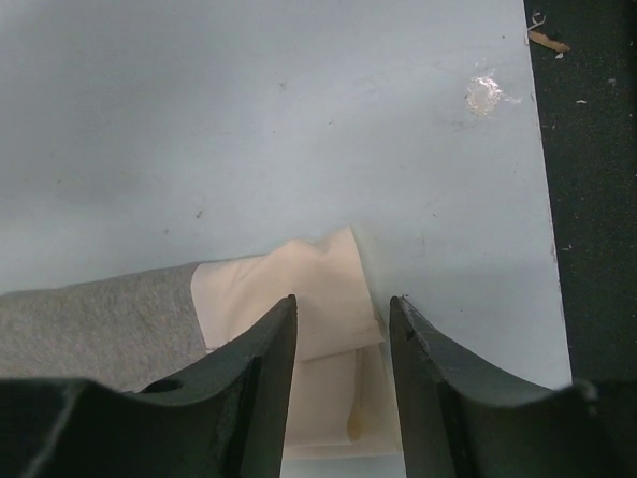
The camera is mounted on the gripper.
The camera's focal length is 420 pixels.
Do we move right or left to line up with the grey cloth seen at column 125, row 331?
left
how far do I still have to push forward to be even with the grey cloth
approx. 1.2 centimeters
